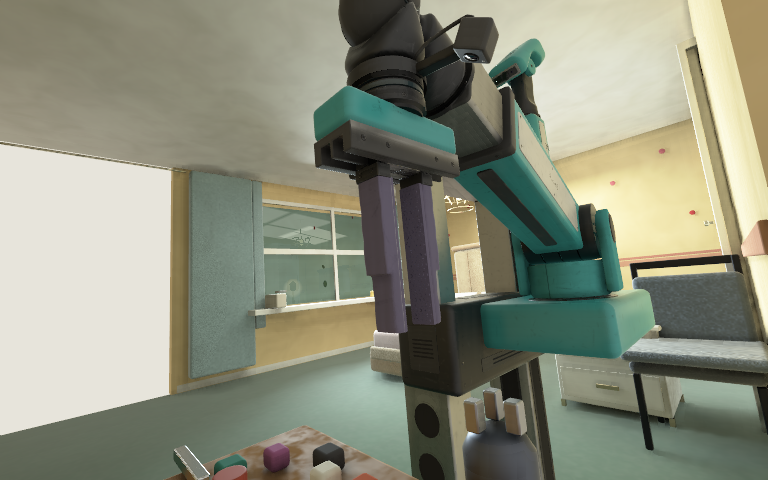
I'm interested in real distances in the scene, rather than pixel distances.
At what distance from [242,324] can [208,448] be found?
1.988 metres

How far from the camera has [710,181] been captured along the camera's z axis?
83.12 inches

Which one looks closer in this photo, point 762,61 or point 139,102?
point 762,61

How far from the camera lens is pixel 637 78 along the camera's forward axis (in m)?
2.953

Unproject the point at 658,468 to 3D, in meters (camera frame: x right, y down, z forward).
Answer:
(1.385, 1.153, 1.657)

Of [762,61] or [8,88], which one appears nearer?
[762,61]

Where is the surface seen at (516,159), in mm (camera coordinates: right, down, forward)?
(162, -98, 401)

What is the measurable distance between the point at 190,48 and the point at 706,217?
5.292 metres

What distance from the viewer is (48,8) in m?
1.813

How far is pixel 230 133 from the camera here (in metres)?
3.348

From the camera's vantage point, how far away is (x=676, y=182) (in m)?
3.935

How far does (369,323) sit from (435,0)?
15.850ft

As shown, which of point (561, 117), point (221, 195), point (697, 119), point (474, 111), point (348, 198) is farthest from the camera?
point (348, 198)

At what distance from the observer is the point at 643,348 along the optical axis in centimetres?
191.1

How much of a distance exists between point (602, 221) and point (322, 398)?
3.141 metres

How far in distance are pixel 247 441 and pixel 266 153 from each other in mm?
2937

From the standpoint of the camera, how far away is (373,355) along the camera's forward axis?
3.751m

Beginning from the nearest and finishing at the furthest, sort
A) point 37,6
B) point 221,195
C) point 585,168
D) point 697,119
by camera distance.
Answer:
point 37,6 → point 697,119 → point 221,195 → point 585,168

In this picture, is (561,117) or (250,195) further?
(250,195)

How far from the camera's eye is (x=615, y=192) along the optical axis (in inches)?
172.33

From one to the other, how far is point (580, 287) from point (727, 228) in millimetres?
2329

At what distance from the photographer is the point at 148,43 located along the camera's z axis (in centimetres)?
211.2

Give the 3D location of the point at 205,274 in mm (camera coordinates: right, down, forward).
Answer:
(-2149, 415, 3953)
